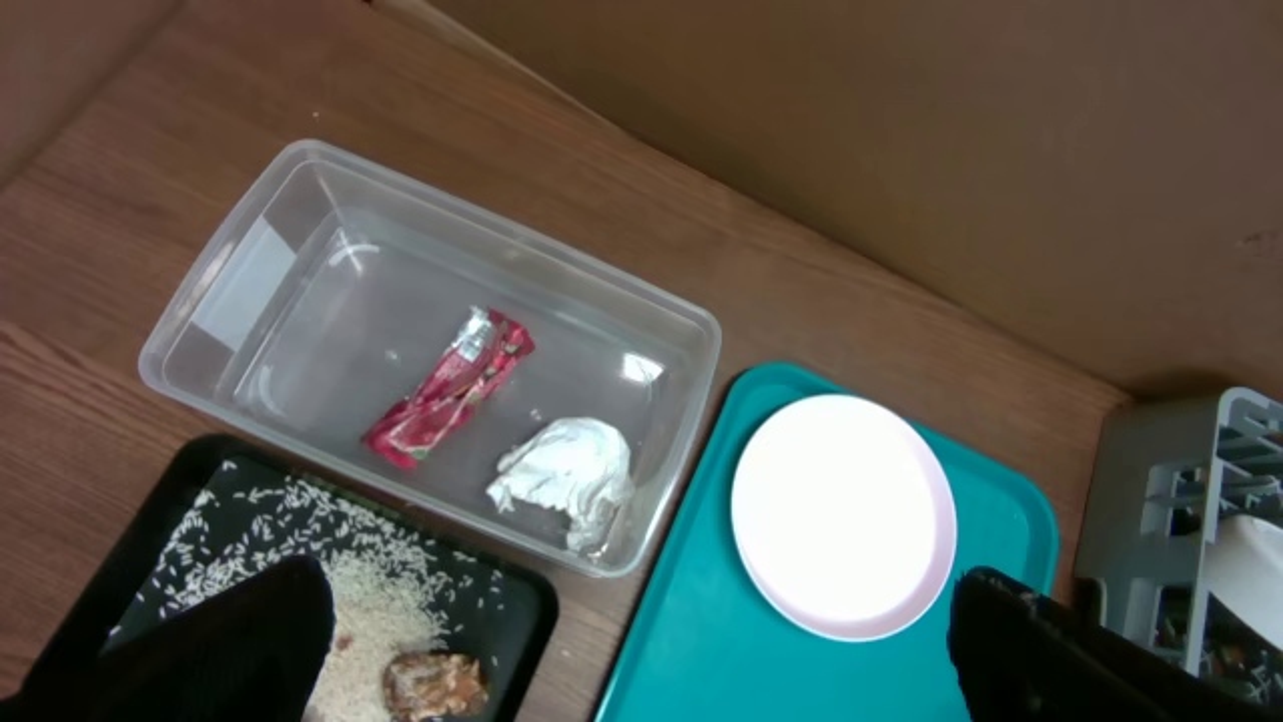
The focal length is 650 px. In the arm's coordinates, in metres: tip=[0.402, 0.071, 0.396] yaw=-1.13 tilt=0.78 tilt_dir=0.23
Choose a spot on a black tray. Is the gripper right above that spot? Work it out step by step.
Black tray: pixel (502, 608)
Spot straight below the gripper: (526, 571)
Error right in the image ≈ -0.016 m
Error up in the image ≈ -0.026 m
Image right, in the arm's axes = (cos(yaw), sin(yaw)) = (cos(-1.13), sin(-1.13)) = (0.427, -0.904)
Image up, in the arm's axes = (-sin(yaw), cos(yaw)) = (0.904, 0.427)
Move = error right · image right + error up · image up = -0.016 · (0.427, -0.904) + (-0.026) · (0.904, 0.427) = (-0.030, 0.003) m
Target = tip + move = (0.402, 0.071) + (-0.030, 0.003) = (0.372, 0.074) m
Distance to move = √((-0.030)² + 0.003²) = 0.030 m
Lined up (within 0.02 m)? 0.030 ≥ 0.02, so no
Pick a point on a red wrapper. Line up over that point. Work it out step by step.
Red wrapper: pixel (492, 343)
Spot straight below the gripper: (526, 571)
Error right in the image ≈ -0.035 m
Error up in the image ≈ 0.159 m
Image right, in the arm's axes = (cos(yaw), sin(yaw)) = (cos(-1.13), sin(-1.13)) = (0.427, -0.904)
Image up, in the arm's axes = (-sin(yaw), cos(yaw)) = (0.904, 0.427)
Move = error right · image right + error up · image up = -0.035 · (0.427, -0.904) + 0.159 · (0.904, 0.427) = (0.129, 0.100) m
Target = tip + move = (0.402, 0.071) + (0.129, 0.100) = (0.531, 0.171) m
Distance to move = √(0.129² + 0.100²) = 0.163 m
Lined up to begin with (within 0.02 m)? 0.163 ≥ 0.02, so no
